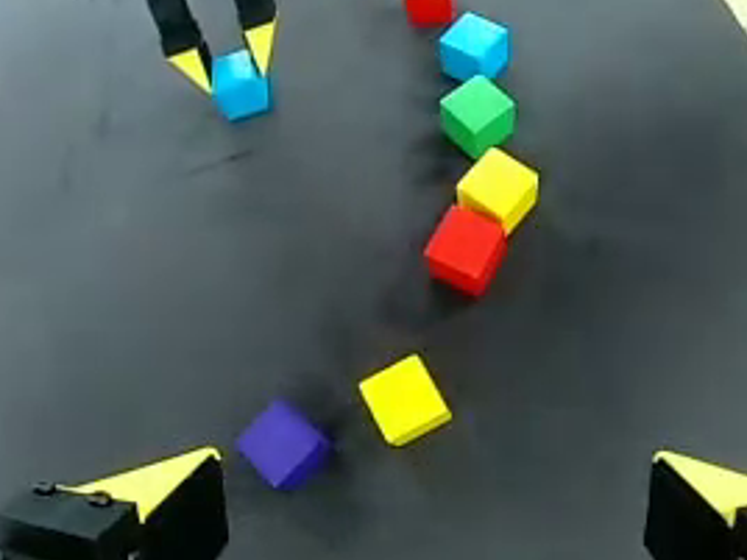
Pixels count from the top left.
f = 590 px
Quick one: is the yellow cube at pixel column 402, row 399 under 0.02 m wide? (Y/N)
N
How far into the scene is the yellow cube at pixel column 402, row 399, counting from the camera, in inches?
~10.1 in
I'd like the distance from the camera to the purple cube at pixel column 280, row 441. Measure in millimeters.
~254 mm
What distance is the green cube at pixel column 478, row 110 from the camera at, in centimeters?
~31.3 cm
